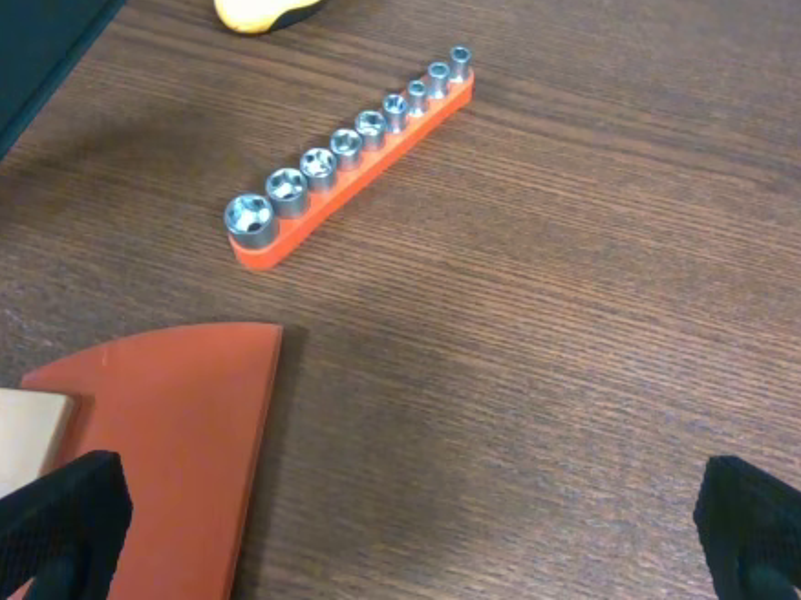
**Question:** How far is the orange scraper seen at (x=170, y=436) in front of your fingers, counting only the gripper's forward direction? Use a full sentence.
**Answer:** Along where the gripper points, the separation between its tips and the orange scraper seen at (x=170, y=436) is 6.3 cm.

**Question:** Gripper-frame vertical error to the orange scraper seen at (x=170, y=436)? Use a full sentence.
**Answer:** In the end effector's frame, the vertical correction needed to align with the orange scraper seen at (x=170, y=436) is 4.4 cm down.

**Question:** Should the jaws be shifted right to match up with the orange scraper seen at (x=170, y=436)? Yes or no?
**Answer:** No

